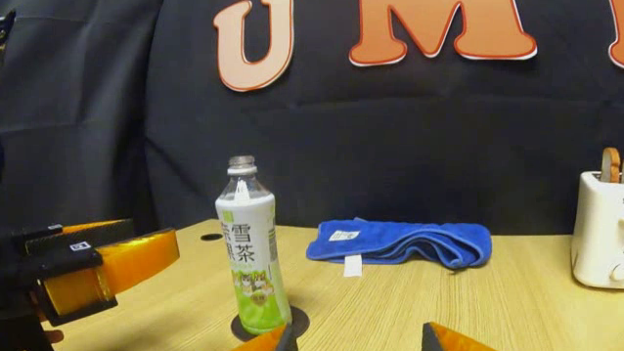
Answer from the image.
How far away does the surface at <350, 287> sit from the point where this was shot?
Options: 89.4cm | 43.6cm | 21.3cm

43.6cm

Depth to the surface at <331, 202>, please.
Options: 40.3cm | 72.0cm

72.0cm

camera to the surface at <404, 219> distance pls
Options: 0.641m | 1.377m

0.641m

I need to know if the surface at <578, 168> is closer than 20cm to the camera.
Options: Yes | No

No

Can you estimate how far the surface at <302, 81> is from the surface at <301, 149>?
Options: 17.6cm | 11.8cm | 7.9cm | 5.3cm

17.6cm

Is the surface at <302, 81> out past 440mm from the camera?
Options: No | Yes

Yes

